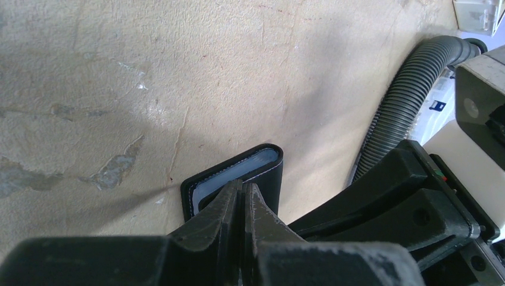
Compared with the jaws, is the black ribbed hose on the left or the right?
Relative to my fingers, the black ribbed hose is on my right.

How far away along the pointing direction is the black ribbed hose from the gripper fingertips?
Along where the gripper points, the separation between its tips and the black ribbed hose is 25.7 centimetres.

